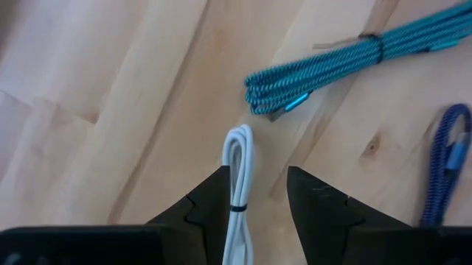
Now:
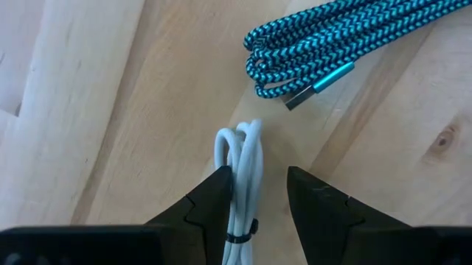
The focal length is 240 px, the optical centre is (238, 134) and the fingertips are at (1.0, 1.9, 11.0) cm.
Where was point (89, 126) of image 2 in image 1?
[141, 132]
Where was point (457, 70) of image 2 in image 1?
[375, 101]
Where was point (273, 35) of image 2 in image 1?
[261, 78]
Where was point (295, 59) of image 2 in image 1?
[274, 91]
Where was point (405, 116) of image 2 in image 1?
[345, 130]
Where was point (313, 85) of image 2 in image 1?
[285, 107]
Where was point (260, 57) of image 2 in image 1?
[253, 90]
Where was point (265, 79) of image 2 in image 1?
[256, 103]
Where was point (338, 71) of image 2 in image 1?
[299, 99]
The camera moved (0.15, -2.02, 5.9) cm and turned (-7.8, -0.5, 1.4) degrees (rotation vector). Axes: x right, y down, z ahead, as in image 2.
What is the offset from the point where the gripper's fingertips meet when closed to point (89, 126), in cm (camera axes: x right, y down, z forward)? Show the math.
Same point in image 1: (141, 132)
Lens distortion: small
With the camera's turn undone = (141, 132) rotated by (7.8, 0.5, -1.4) degrees = (142, 102)
Parallax in x = 142 - 89 = 53 px
Pixels from centre = 142 - 238 = -96 px
Depth = (focal length × move right - pixels from centre × move ahead) / parallax = (240 × 0.15 - (-96) × 5.9) / 53 = (36 - (-566.4)) / 53 = 602.4 / 53 = 11.4 cm
Right of the camera = (x - centre x) × depth / focal length = (89 - 238) × 11.4 / 240 = -7.1 cm
Down from the camera = (y - centre y) × depth / focal length = (126 - 134) × 11.4 / 240 = -0.4 cm
Offset = (right, down, depth) - fingertips = (-7.1, -0.4, 11.4) - (1.0, 1.9, 11.0) = (-8.1, -2.3, 0.4) cm
If I closed now, would that point be between the fingertips? no
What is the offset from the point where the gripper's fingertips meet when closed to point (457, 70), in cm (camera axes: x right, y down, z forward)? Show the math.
Same point in image 1: (375, 101)
Lens distortion: small
With the camera's turn undone = (375, 101) rotated by (7.8, 0.5, -1.4) degrees = (381, 63)
Parallax in x = 381 - 457 = -76 px
Pixels from centre = 381 - 238 = 143 px
Depth = (focal length × move right - pixels from centre × move ahead) / parallax = (240 × 0.15 - 143 × 5.9) / (-76) = (36 - 843.7) / (-76) = -807.7 / (-76) = 10.6 cm
Right of the camera = (x - centre x) × depth / focal length = (457 - 238) × 10.6 / 240 = 9.7 cm
Down from the camera = (y - centre y) × depth / focal length = (70 - 134) × 10.6 / 240 = -2.8 cm
Offset = (right, down, depth) - fingertips = (9.7, -2.8, 10.6) - (1.0, 1.9, 11.0) = (8.7, -4.7, -0.4) cm
If I closed now, would that point be between the fingertips? no
